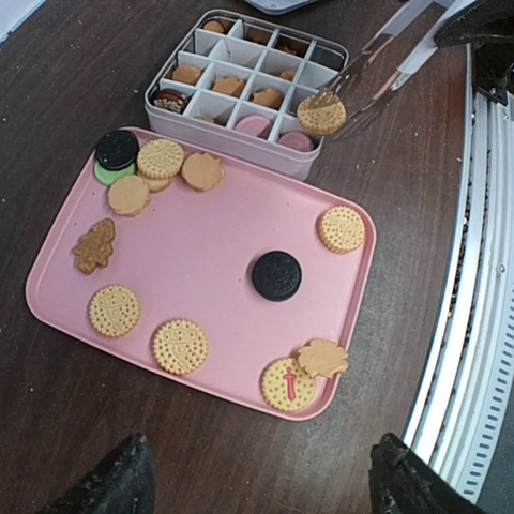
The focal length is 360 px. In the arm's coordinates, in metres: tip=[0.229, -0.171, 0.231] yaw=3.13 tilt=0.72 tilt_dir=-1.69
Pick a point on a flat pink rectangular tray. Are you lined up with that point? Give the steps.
Flat pink rectangular tray: at (197, 241)
Spot straight below the gripper: (239, 400)
Error right in the image ≈ -0.042 m
Error up in the image ≈ 0.146 m
Image right, in the arm's axes = (cos(yaw), sin(yaw)) = (cos(3.13), sin(3.13)) = (-1.000, 0.012)
Image up, in the arm's axes = (-sin(yaw), cos(yaw)) = (-0.012, -1.000)
Move = error right × image right + error up × image up = -0.042 × (-1.000, 0.012) + 0.146 × (-0.012, -1.000) = (0.040, -0.147) m
Target = tip + move = (0.229, -0.171) + (0.040, -0.147) = (0.269, -0.318) m
Length of the move = √(0.040² + (-0.147)²) = 0.152 m
Lined up (within 0.02 m)? 0.152 ≥ 0.02, so no
